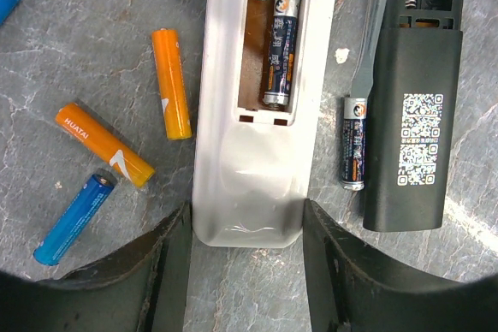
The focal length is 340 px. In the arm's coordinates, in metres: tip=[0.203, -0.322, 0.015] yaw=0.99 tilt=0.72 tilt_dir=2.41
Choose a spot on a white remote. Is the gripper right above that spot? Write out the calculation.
White remote: at (248, 176)
Spot straight below the gripper: (248, 211)
Offset right in the image ~ -0.001 m
Offset up in the image ~ 0.017 m
Image right, in the arm's axes = (cos(yaw), sin(yaw)) = (cos(0.99), sin(0.99)) = (0.549, 0.836)
Image up, in the arm's axes = (-sin(yaw), cos(yaw)) = (-0.836, 0.549)
Move = offset right * image right + offset up * image up = -0.001 * (0.549, 0.836) + 0.017 * (-0.836, 0.549) = (-0.015, 0.008) m
Target = tip + move = (0.203, -0.322) + (-0.015, 0.008) = (0.188, -0.314) m
Length of the move = sqrt((-0.015)**2 + 0.008**2) = 0.017 m
Lined up (within 0.02 m)? 0.017 < 0.02, so yes
